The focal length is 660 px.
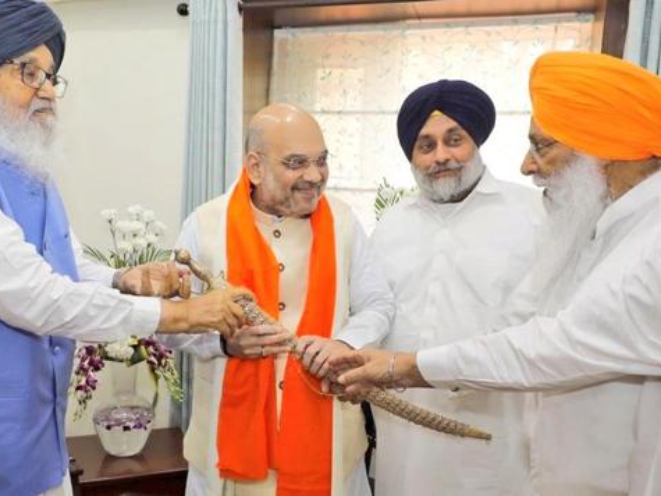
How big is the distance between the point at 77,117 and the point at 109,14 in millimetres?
628

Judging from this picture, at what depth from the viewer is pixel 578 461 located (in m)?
1.61

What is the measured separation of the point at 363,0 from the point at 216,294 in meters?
2.16

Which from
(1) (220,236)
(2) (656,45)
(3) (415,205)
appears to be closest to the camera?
(1) (220,236)

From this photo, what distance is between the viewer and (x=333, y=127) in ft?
13.2

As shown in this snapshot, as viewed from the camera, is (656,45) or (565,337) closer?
(565,337)

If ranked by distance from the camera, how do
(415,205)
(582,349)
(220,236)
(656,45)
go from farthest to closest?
(656,45) → (415,205) → (220,236) → (582,349)

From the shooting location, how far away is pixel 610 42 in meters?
3.29

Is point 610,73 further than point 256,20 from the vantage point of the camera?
No

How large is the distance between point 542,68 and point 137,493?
236 cm

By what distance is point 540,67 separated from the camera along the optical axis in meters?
1.80

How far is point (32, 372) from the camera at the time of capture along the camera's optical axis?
1570mm

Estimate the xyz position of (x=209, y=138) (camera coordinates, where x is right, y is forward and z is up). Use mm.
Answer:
(-650, 3520, 586)

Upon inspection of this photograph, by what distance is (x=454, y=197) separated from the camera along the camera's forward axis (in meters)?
2.36

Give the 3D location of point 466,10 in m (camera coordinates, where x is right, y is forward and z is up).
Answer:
(0.74, 3.66, 1.30)

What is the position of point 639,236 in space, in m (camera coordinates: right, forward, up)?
(0.71, 1.55, 0.03)

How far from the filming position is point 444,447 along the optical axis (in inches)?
86.1

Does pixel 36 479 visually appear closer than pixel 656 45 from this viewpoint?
Yes

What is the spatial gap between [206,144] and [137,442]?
5.12ft

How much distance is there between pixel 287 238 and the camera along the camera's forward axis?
2.15 m

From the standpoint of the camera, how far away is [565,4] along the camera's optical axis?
3508 millimetres

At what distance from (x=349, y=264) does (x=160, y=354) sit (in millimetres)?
1297

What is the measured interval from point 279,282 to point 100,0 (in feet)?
8.48
